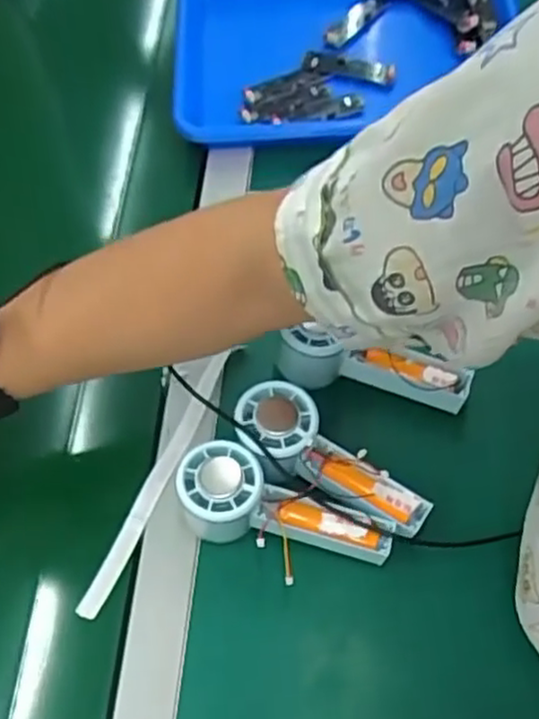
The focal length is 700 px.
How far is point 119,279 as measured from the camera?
432 millimetres

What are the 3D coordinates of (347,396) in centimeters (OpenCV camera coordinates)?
(6.3, 3.3, 56.0)

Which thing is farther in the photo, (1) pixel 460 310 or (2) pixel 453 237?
(1) pixel 460 310

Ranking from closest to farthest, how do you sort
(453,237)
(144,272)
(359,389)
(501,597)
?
(453,237), (144,272), (501,597), (359,389)

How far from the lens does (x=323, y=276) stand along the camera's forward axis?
1.269ft

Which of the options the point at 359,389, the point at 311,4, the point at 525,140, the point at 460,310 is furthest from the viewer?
the point at 311,4

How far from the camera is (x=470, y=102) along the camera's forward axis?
0.304m

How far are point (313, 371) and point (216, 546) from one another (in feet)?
0.494

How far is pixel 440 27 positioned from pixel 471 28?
0.031 meters

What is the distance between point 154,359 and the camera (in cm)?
47.3

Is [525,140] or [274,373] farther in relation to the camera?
[274,373]

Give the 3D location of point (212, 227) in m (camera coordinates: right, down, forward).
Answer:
(-0.030, -0.069, 0.428)

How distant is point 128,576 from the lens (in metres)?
0.489

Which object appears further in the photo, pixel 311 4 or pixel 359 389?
pixel 311 4

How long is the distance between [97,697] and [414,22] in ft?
2.381

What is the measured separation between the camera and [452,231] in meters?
0.322

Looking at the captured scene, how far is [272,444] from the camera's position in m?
0.477

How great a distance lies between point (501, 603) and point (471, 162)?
1.036 feet

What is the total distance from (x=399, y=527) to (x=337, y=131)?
0.390 m

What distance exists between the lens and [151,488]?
0.516 m

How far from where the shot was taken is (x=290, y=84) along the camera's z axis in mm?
749

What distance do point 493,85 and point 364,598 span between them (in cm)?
32.9

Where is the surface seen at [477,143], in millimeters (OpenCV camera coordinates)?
(84, -82, 301)
